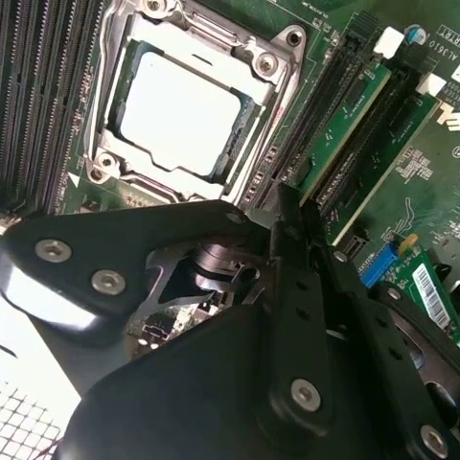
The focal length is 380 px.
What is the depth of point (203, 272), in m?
0.11
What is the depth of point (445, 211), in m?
0.17
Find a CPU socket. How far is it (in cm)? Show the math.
Pixel: (195, 93)
Endpoints: (97, 87), (281, 119)
Apparent size = √((281 − 97)² + (119 − 87)²) = 187 px
Physical size ≈ 7.8 cm
Depth = focal length × physical size ÷ apparent size = 380 × 7.8 ÷ 187 = 15.9 cm
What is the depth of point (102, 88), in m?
0.16
